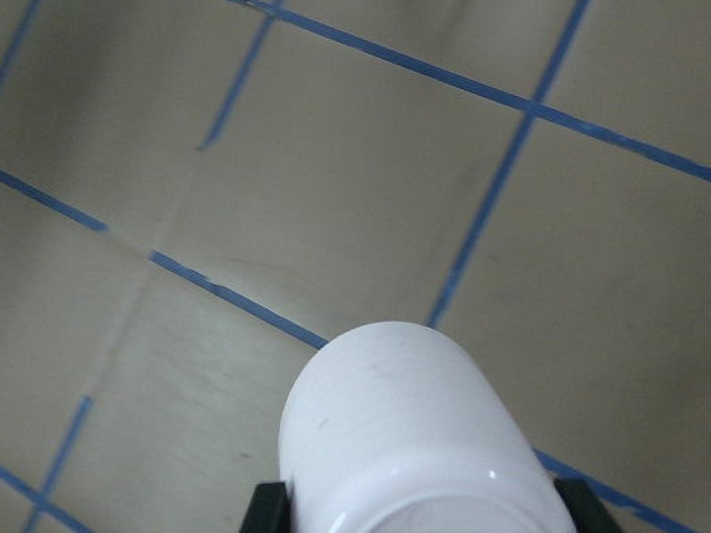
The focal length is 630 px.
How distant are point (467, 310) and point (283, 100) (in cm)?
23.8

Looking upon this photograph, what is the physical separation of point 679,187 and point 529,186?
0.105 metres

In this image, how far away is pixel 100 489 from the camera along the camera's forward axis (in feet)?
1.772

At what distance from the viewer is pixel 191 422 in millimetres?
526

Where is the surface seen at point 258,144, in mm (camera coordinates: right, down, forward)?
(-83, -105, 545)

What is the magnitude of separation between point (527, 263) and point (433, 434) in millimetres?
363

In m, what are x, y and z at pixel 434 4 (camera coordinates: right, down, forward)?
(0.065, -0.214, 0.520)

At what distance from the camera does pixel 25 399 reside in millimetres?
573

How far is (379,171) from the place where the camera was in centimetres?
51.3

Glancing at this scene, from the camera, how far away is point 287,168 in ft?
1.756

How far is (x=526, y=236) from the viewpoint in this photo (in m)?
0.473

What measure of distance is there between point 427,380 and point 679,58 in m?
0.421

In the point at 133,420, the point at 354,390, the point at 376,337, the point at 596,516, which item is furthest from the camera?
the point at 133,420

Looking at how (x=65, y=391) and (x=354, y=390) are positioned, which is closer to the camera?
(x=354, y=390)

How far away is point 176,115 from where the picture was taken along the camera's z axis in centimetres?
57.2

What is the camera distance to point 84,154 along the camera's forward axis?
23.34 inches

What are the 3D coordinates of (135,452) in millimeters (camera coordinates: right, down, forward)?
(-187, 158, 536)

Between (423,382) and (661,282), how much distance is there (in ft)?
1.163

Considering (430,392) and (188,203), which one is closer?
(430,392)

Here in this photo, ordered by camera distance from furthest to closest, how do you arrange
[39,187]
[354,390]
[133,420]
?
1. [39,187]
2. [133,420]
3. [354,390]

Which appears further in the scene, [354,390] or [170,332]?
[170,332]

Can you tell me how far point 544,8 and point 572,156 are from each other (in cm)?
12.2

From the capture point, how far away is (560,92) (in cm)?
48.1
